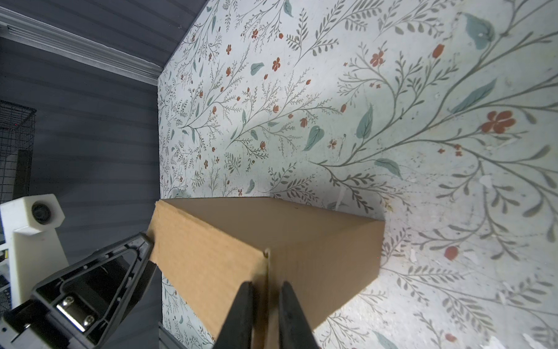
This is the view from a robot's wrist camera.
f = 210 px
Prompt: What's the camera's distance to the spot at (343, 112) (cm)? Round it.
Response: 23 centimetres

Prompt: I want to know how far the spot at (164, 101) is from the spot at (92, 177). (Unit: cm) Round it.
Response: 28 centimetres

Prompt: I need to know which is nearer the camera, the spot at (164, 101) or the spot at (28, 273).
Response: The spot at (28, 273)

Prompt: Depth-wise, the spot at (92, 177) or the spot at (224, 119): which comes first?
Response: The spot at (224, 119)

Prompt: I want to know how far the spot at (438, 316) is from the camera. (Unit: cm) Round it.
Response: 17 centimetres

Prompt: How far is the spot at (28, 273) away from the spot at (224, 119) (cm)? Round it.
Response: 31 centimetres

